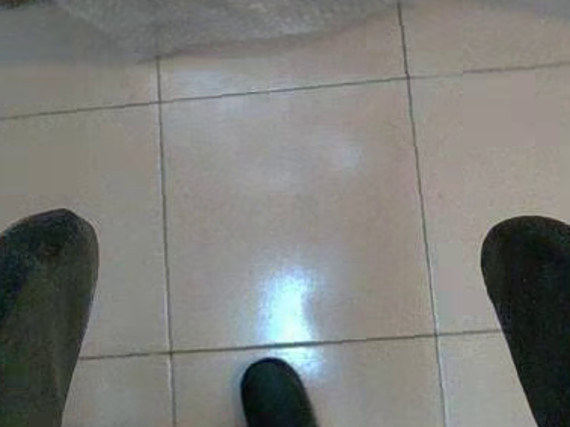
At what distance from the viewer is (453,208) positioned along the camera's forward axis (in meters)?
0.68

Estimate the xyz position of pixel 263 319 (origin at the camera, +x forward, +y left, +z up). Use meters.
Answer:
(0.677, 0.025, -0.119)

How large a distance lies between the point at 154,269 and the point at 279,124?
8.82 inches

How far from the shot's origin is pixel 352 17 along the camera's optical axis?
680 mm

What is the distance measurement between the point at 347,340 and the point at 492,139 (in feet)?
0.92

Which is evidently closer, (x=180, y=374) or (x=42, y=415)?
(x=42, y=415)

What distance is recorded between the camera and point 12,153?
733 millimetres

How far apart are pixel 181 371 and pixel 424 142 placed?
1.246 ft

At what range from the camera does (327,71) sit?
2.346 ft

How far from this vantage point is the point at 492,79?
0.70 metres

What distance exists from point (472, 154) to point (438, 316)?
188 mm

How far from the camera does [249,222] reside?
69.6 cm

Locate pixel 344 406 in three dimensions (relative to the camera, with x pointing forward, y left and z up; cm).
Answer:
(65.4, -6.4, -21.0)

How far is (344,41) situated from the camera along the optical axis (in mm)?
719

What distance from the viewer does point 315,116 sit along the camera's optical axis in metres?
0.71

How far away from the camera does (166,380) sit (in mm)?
672

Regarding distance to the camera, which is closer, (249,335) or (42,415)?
(42,415)

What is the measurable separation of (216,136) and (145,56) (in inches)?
4.88

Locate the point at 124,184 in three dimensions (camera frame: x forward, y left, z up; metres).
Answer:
(0.714, 0.193, 0.034)

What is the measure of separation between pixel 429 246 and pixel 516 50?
0.25 metres
